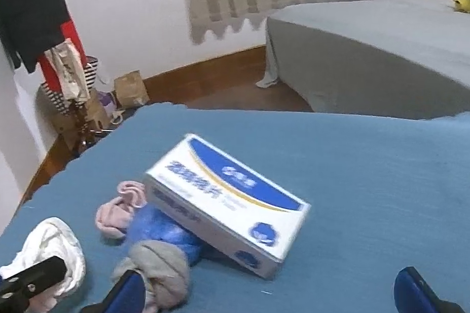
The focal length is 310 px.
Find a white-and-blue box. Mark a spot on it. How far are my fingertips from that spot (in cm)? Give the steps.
Where the fingertips would meet: at (272, 268), depth ≈ 12.9 cm
White-and-blue box: at (237, 210), depth ≈ 19.6 cm
Ahead = object depth - fingertip depth = 19.6 - 12.9 = 6.7 cm
Right of the fingertips ≈ -2.2 cm
Down from the fingertips ≈ -1.9 cm
Total distance = √(ahead² + right² + down²) = √(6.7² + (-2.2)² + (-1.9)²) = 7.3 cm
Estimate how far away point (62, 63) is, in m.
1.21
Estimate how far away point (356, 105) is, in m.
1.11
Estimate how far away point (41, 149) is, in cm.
137.1
